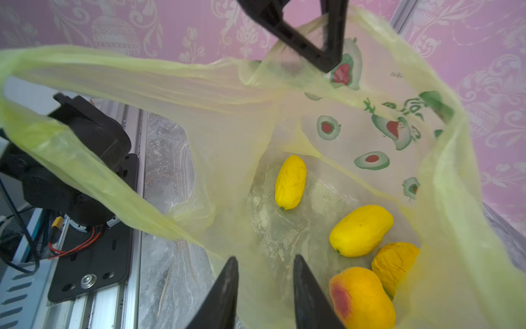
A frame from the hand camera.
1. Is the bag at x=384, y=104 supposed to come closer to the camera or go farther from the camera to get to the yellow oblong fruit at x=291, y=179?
farther
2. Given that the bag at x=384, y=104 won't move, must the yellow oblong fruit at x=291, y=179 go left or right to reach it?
right
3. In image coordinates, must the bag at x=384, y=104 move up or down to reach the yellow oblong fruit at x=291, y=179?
down
